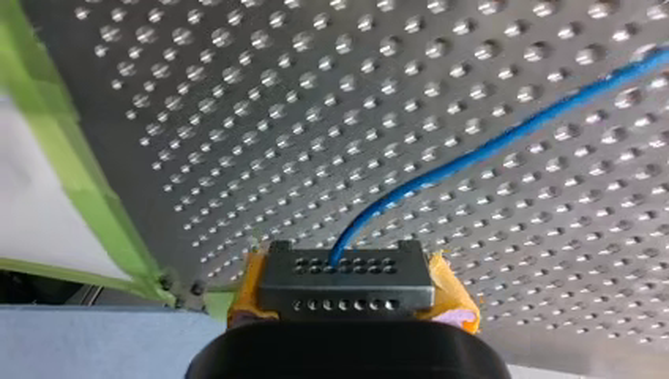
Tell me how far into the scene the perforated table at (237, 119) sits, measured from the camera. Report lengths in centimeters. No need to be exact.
About 26 centimeters from the camera.
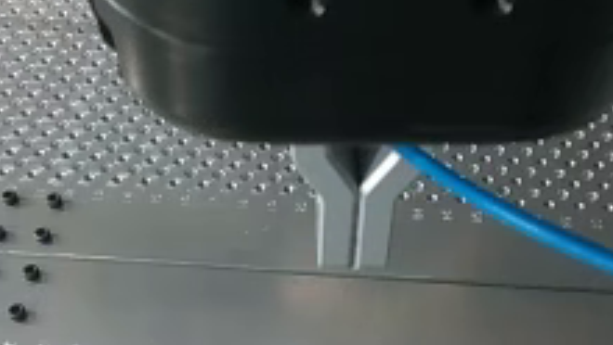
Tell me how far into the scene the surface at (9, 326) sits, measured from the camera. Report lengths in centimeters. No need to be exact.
About 50 centimeters from the camera.
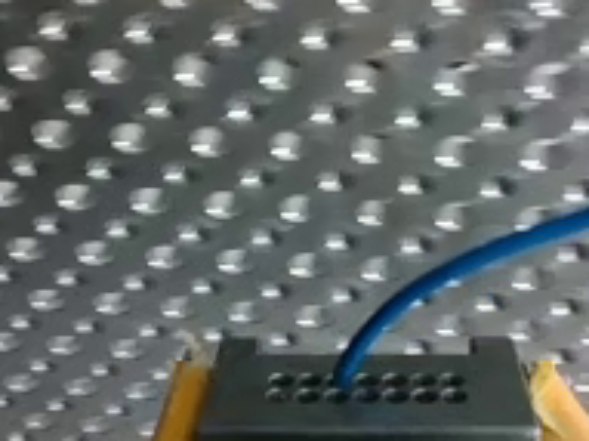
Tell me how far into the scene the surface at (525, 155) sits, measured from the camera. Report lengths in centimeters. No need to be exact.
About 22 centimeters from the camera.
